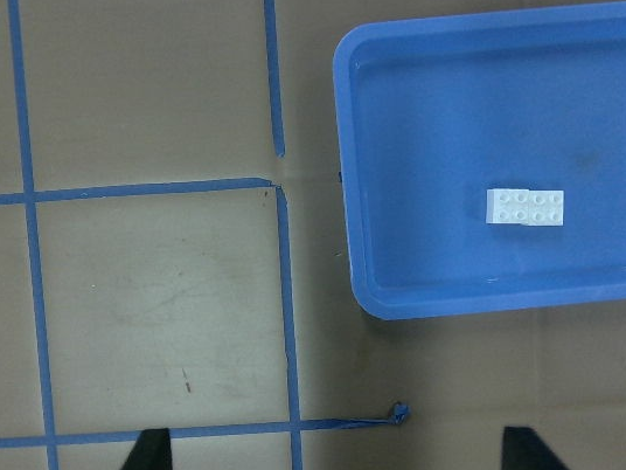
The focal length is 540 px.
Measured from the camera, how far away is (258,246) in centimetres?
52.1

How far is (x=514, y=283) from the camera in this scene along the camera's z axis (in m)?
0.521

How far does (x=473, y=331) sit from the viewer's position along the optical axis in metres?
0.530

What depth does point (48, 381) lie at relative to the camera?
20.62 inches

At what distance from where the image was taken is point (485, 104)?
1.698ft

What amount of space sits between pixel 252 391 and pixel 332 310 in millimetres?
111

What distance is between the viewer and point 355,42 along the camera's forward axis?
48.0 centimetres

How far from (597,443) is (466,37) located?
41.3cm

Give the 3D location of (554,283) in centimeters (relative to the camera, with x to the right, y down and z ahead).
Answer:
(22.8, 4.6, 51.6)

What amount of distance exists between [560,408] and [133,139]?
49.0 cm

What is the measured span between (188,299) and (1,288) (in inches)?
7.19

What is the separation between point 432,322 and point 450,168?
0.149 metres

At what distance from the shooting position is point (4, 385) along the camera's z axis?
52.3 cm

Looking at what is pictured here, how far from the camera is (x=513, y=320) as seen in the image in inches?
20.88

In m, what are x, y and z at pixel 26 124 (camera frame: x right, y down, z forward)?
(-0.275, -0.106, 0.511)

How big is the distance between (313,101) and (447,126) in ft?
0.427

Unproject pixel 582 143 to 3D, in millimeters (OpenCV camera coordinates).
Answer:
(256, -87, 521)

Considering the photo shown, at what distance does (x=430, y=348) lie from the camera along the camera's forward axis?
1.739 feet
